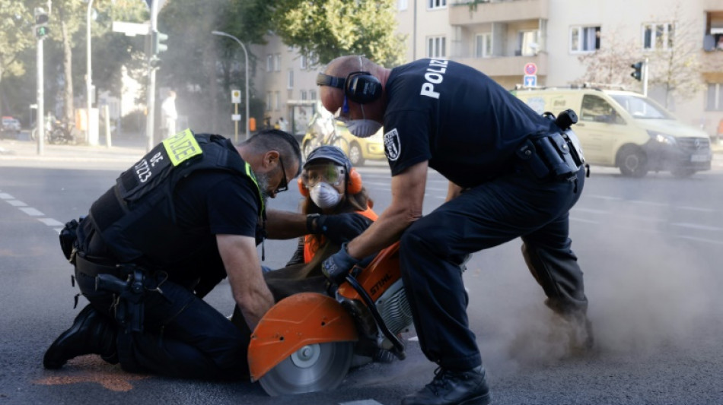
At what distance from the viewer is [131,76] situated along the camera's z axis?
6756 cm

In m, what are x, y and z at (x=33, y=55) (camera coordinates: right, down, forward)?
(-21.66, -9.69, 58.00)

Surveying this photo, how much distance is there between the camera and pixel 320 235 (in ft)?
15.6

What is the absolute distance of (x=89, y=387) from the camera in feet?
13.0

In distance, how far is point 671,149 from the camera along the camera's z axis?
62.1ft

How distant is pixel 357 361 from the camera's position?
424cm

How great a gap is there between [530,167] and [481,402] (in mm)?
995

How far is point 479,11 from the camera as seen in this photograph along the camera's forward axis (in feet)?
152

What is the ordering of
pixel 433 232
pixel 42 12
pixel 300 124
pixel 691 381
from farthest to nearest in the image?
pixel 300 124 > pixel 42 12 > pixel 691 381 > pixel 433 232

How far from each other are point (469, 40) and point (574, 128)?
29559 mm

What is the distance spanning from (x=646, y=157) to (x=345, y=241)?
15.8 meters

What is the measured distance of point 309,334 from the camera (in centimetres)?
380

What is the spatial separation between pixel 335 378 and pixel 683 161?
16.4 meters

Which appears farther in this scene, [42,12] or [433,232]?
[42,12]

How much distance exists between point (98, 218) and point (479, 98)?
6.05 feet

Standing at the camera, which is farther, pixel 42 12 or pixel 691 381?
pixel 42 12

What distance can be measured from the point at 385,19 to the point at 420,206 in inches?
1371

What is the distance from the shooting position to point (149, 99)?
23797mm

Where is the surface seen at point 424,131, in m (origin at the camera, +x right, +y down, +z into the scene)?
(0.25, -0.28, 3.47)

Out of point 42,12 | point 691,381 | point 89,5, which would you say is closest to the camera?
point 691,381

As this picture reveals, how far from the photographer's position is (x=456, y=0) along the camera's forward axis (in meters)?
48.0

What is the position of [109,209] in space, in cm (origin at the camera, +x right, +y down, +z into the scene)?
(-117, 3, 407)

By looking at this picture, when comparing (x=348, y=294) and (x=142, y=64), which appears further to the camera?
(x=142, y=64)
